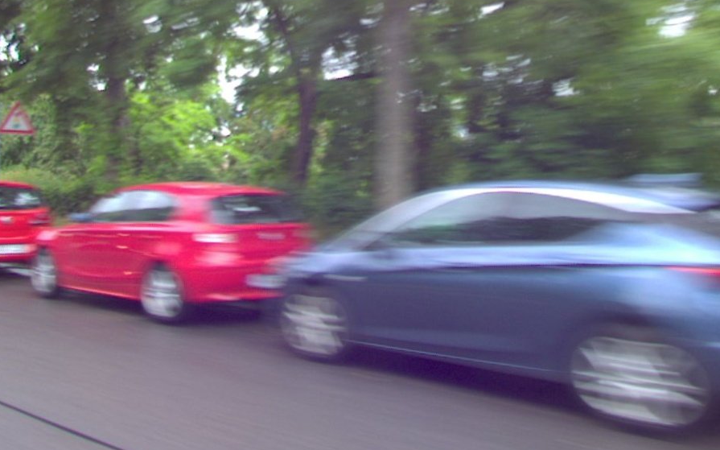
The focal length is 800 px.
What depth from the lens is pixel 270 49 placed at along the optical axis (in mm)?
23144

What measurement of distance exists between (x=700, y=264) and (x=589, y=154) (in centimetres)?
898

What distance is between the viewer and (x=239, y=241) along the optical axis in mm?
7973

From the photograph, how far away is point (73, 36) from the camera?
12.8 m

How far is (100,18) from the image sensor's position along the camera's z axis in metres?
13.3

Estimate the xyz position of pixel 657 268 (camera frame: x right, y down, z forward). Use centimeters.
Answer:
(167, 23, 462)

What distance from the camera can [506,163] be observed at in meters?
14.4

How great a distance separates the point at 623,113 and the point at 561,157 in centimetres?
200

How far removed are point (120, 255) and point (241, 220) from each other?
135 cm

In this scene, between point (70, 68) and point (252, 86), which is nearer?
point (70, 68)

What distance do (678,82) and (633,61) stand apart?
93 cm

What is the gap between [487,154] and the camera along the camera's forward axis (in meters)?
13.2

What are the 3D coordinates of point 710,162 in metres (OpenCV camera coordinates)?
(5.20, -0.92, 12.12)

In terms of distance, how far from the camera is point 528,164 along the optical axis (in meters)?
13.1

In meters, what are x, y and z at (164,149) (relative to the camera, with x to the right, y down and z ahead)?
(-6.43, -2.39, 25.92)

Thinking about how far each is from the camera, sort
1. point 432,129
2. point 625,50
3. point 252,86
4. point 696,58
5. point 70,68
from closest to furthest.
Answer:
point 696,58
point 625,50
point 70,68
point 432,129
point 252,86

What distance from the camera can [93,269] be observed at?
899cm

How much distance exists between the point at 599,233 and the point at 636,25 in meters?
5.60

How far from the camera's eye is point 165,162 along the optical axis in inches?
1047

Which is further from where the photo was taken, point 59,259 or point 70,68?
point 70,68

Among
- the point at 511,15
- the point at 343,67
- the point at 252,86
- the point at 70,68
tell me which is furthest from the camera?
the point at 252,86

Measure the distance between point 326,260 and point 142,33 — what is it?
9.25m
